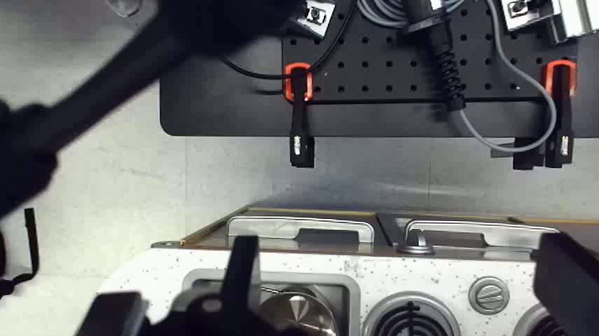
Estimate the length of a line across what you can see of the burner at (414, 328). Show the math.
True size ≈ 13.2 cm
Edges: (363, 331), (458, 326)
Size in the image = √((458 - 363)² + (331 - 326)²) = 95 px
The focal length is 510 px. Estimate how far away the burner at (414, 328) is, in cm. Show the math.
Distance = focal length · true size / size in the image = 510 · 13.2 / 95 = 70.9 cm
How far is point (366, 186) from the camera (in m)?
1.328
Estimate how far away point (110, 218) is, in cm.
139.1
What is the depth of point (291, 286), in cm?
75.3
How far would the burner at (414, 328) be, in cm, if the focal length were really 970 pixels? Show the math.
Distance = focal length · true size / size in the image = 970 · 13.2 / 95 = 134.8 cm
